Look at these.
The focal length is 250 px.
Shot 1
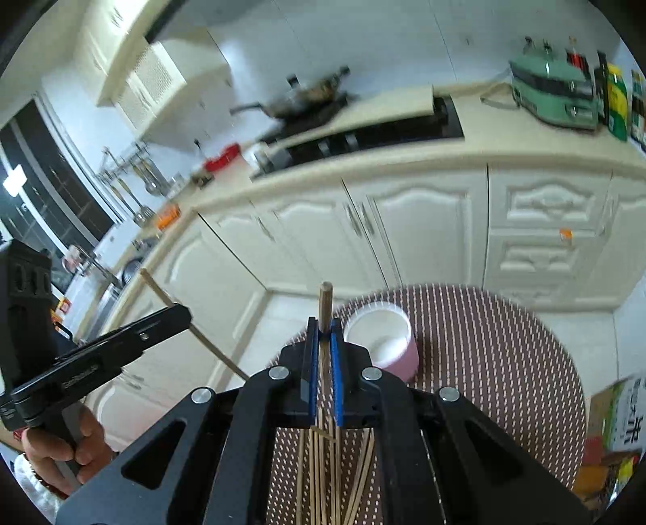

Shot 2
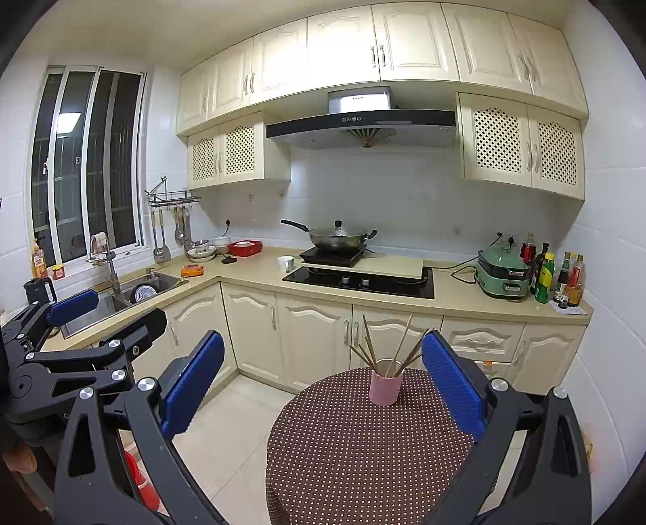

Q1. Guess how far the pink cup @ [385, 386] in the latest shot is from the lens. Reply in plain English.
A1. 54.4 centimetres from the camera.

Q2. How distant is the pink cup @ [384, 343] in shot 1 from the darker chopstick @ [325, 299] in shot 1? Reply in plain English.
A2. Around 25.6 centimetres.

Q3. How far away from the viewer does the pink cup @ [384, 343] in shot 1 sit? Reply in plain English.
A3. Around 32.8 centimetres.

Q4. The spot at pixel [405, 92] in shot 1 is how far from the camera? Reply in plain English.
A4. The camera is 68.7 centimetres from the spot at pixel [405, 92] in shot 1.

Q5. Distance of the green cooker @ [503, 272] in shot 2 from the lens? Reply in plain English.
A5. It's 88.6 centimetres away.

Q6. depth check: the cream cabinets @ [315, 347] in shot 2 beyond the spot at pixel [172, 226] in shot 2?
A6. Nope.

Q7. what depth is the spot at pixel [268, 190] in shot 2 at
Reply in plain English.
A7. 174.8 centimetres from the camera.

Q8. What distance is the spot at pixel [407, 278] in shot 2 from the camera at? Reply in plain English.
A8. 107.0 centimetres or so.

